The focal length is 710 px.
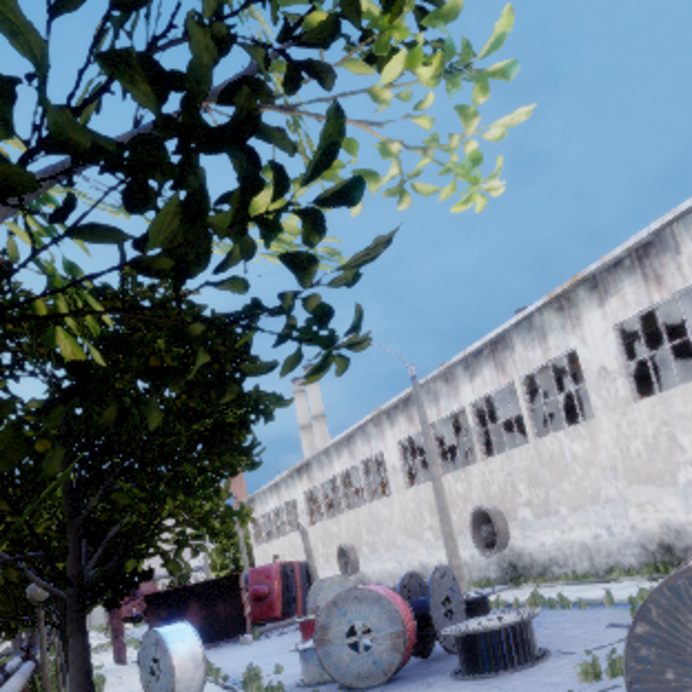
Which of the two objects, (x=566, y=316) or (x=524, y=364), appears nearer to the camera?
(x=566, y=316)

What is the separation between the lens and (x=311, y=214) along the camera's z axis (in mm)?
2564

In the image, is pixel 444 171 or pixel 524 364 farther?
pixel 524 364

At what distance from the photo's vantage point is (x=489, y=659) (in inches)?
517

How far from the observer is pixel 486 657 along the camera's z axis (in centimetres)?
1316

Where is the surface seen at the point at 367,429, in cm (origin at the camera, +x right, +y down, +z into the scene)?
(146, 497, 4187)

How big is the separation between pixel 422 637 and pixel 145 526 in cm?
884

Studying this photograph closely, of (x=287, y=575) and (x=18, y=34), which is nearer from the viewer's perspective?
(x=18, y=34)

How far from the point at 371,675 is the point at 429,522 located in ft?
68.8

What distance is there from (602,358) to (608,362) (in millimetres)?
337

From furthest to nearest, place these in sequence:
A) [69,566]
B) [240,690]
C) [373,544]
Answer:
[373,544]
[240,690]
[69,566]

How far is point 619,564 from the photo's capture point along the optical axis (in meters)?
22.6

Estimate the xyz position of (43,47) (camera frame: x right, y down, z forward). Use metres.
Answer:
(-0.71, -0.72, 1.88)

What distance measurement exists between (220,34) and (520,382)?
25976 mm

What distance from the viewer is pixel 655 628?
19.1 feet

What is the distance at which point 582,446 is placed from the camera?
78.9ft

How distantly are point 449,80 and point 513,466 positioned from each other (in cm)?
2641

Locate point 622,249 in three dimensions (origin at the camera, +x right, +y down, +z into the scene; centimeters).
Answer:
(860, -297, 2110)

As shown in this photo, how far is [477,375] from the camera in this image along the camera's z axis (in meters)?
30.1

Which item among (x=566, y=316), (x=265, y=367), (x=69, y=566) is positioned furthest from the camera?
(x=566, y=316)

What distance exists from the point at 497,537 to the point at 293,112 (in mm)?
27467

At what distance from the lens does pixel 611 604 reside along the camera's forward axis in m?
17.5

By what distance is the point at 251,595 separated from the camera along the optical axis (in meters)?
37.3
